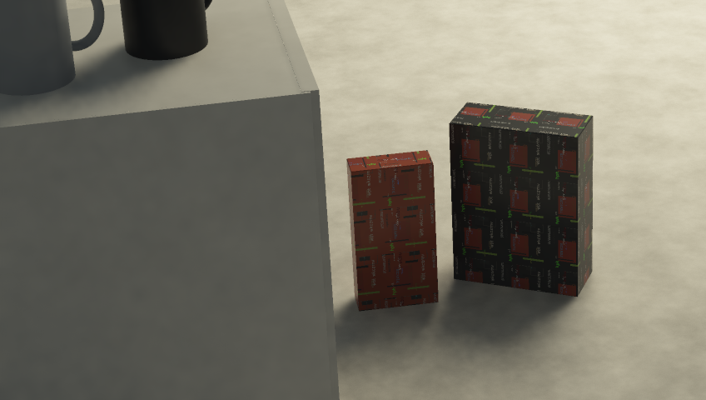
Does the box seen at column 522, row 197 measure wider than 0.25 ft across? Yes or no? Yes.
